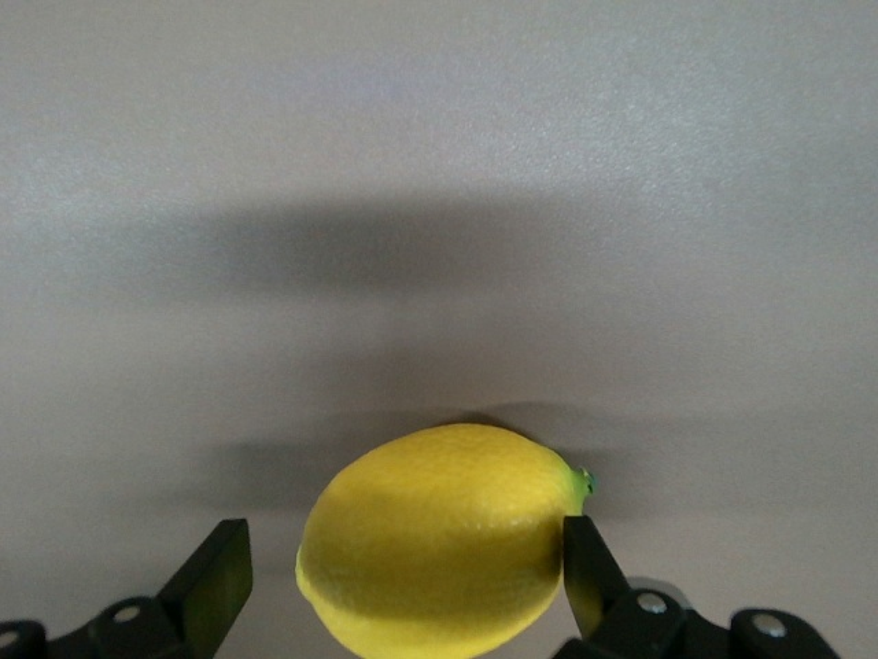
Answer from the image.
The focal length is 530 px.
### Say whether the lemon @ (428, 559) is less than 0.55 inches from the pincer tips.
Nope.

